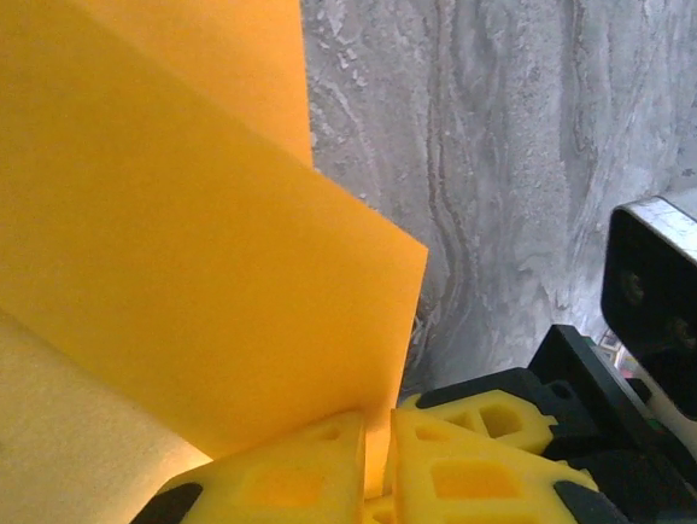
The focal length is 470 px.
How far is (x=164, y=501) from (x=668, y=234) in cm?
11.2

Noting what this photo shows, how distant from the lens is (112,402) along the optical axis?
76 mm

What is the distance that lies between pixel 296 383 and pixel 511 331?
177 millimetres

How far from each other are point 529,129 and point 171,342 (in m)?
0.161

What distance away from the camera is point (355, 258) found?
7.8 centimetres

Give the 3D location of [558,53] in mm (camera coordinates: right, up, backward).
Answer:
(84, 83, -183)

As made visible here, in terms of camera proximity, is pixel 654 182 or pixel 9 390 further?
pixel 654 182

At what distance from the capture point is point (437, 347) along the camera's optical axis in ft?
0.554

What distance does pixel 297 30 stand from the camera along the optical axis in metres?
0.083

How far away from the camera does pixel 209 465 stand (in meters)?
0.070

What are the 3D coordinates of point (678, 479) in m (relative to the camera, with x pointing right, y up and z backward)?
(0.083, -0.055, -0.115)

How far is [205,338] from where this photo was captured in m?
0.070

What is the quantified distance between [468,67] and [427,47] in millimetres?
23

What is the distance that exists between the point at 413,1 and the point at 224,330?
8.6cm

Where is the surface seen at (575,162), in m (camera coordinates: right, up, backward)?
(0.119, 0.052, -0.241)

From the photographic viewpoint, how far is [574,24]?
0.187 metres

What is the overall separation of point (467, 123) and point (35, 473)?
13.1cm

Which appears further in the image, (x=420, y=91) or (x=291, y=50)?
(x=420, y=91)

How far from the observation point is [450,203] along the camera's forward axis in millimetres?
147

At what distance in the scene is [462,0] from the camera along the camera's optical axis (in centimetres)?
12.2

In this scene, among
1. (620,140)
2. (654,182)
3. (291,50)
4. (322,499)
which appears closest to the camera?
(322,499)

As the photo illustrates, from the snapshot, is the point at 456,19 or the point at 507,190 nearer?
the point at 456,19

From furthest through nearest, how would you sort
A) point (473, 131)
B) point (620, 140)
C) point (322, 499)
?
point (620, 140) → point (473, 131) → point (322, 499)
